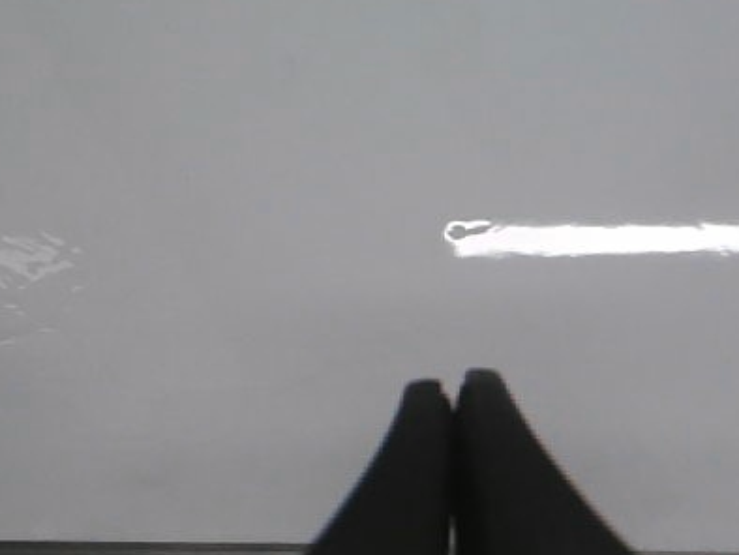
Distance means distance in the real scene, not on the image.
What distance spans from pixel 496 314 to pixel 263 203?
0.11 metres

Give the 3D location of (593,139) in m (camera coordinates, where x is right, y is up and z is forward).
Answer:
(0.092, 0.056, 0.368)

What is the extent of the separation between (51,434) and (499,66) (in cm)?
24.7

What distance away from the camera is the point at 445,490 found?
0.09 m

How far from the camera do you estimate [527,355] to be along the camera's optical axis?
1.238ft

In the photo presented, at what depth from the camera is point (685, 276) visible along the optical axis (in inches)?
14.31

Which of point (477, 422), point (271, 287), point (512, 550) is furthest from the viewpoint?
point (271, 287)

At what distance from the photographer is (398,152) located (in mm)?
385

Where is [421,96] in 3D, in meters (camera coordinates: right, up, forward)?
(0.021, 0.076, 0.382)

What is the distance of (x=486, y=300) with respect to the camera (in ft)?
1.25

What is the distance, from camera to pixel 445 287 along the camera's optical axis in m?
0.38

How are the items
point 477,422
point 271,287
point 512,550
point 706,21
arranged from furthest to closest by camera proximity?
1. point 271,287
2. point 706,21
3. point 477,422
4. point 512,550

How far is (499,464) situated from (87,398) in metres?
0.35

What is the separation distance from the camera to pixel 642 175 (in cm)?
36.5

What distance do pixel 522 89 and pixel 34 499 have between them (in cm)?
27.1

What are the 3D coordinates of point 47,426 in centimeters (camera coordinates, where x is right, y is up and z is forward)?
(-13.6, -6.3, 41.9)

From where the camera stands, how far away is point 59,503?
1.373 feet

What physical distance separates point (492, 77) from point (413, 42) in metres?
0.04

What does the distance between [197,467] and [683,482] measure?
20.1 centimetres

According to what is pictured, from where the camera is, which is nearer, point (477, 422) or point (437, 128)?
point (477, 422)

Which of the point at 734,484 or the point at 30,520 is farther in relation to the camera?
the point at 30,520

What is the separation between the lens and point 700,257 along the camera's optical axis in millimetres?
362

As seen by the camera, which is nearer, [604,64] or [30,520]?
[604,64]
